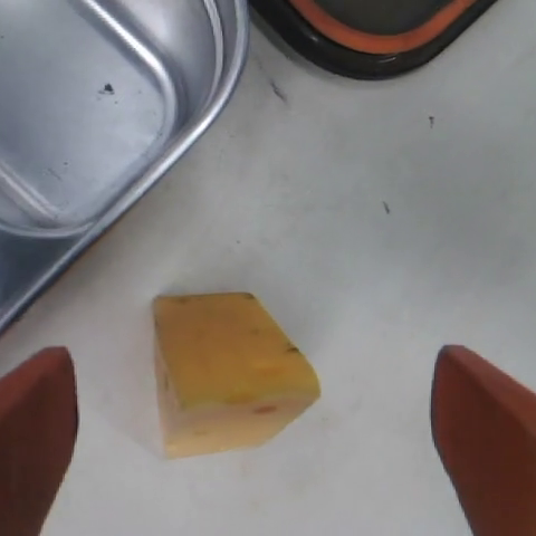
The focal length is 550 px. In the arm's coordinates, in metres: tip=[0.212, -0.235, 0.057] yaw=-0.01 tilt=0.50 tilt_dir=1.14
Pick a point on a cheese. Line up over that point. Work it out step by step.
Cheese: at (236, 382)
Where the gripper would land: (252, 387)
Gap right in the image: about -0.003 m
Gap up in the image: about 0.000 m
Image right, in the arm's axes = (cos(yaw), sin(yaw)) = (cos(-0.01), sin(-0.01)) = (1.000, -0.010)
Image up, in the arm's axes = (-sin(yaw), cos(yaw)) = (0.010, 1.000)
Move = gap right * image right + gap up * image up = -0.003 * (1.000, -0.010) + 0.000 * (0.010, 1.000) = (-0.003, 0.000) m
Target = tip + move = (0.212, -0.235) + (-0.003, 0.000) = (0.209, -0.235) m
Length of the move = sqrt((-0.003)^2 + 0.000^2) = 0.003 m
Lined up before the move (within 0.02 m)? 0.003 < 0.02, so yes
